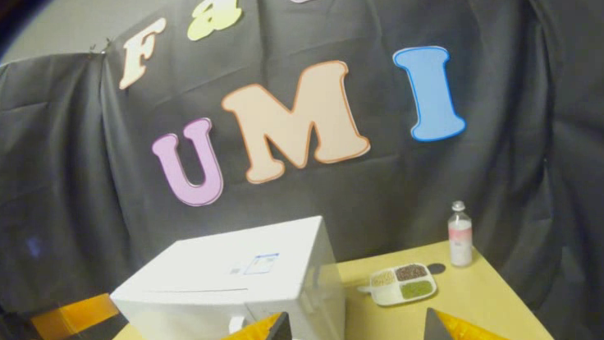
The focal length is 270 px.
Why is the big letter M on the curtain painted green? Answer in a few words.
It's peach-coloured, not green.
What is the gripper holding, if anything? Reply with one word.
Nothing
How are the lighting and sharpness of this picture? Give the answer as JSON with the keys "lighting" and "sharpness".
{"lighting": "bright", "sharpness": "slightly soft"}
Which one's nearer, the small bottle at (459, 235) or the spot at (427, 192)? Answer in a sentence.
The small bottle at (459, 235) is closer to the camera.
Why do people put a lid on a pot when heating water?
A lid keeps heat and steam in, so the water boils sooner.
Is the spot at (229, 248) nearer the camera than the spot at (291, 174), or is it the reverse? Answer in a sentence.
The spot at (229, 248) is in front.
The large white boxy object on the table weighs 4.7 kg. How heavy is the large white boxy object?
The large white boxy object weighs 4.7 kg.
